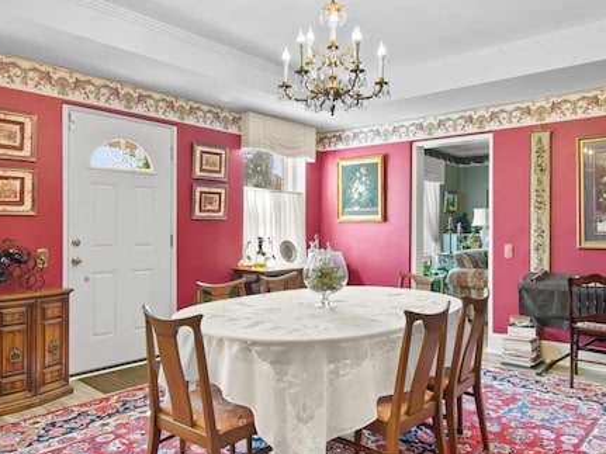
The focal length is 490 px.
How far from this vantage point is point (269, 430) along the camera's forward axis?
2.03 meters

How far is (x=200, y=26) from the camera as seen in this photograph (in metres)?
3.62

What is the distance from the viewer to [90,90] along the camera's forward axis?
13.7ft

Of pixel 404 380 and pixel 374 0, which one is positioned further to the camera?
pixel 374 0

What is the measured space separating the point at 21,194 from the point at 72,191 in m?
0.41

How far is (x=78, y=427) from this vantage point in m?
3.08

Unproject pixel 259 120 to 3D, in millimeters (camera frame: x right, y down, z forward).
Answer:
(-489, -1192, 5403)

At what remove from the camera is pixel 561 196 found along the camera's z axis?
474cm

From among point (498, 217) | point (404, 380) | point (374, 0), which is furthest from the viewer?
point (498, 217)

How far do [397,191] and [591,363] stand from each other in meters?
2.62

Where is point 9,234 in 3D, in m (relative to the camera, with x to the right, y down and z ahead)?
(-2.26, 0.05, 3.69)

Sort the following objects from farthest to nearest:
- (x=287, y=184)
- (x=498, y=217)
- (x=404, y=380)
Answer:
(x=287, y=184)
(x=498, y=217)
(x=404, y=380)

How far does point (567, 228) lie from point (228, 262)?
3.42m

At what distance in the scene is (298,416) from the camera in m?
2.02

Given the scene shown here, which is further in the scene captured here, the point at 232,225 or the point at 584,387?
the point at 232,225

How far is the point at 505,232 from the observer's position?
5.08 meters

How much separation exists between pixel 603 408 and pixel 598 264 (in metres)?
1.53

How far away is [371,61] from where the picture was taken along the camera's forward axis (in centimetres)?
446

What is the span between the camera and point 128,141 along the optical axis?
4.46 metres

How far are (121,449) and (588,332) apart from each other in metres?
3.51

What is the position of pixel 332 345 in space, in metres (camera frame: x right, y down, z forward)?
(0.13, 0.51, 2.10)

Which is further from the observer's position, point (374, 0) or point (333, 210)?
point (333, 210)

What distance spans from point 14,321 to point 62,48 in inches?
77.0
